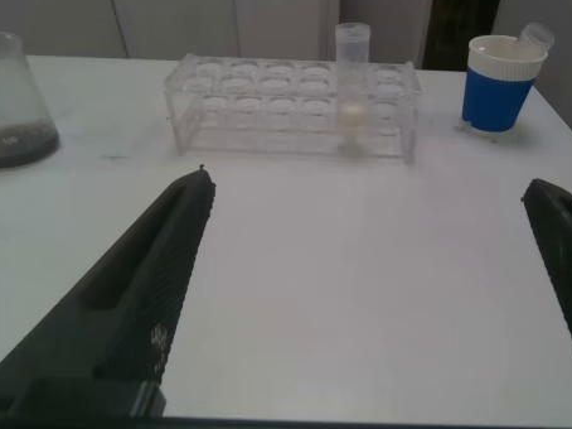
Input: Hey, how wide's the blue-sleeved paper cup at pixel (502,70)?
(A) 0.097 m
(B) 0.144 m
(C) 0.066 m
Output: (C)
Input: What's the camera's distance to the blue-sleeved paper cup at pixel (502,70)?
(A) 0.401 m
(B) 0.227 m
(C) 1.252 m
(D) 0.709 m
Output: (A)
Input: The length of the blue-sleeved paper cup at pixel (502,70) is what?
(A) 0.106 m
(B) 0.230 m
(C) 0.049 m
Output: (A)
